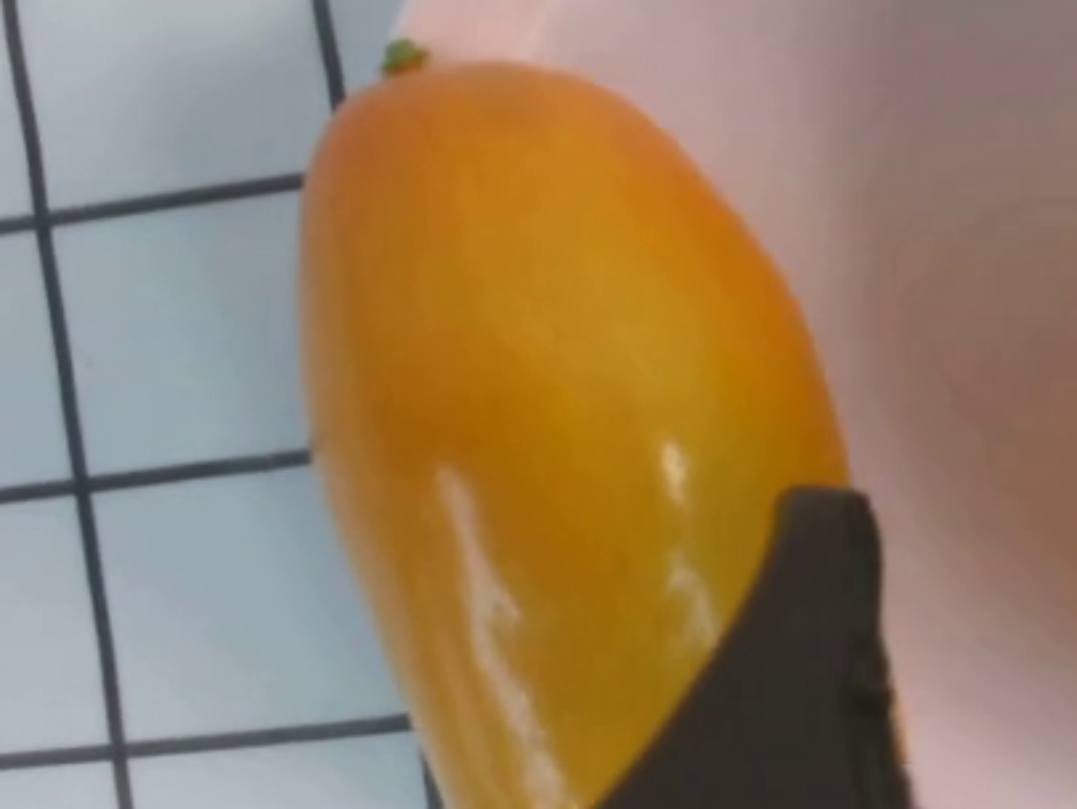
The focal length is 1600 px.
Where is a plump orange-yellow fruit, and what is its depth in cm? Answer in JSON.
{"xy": [566, 380], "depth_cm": 16.7}
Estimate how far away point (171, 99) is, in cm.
24.4
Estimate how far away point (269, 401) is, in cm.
24.2
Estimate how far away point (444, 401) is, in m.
0.168
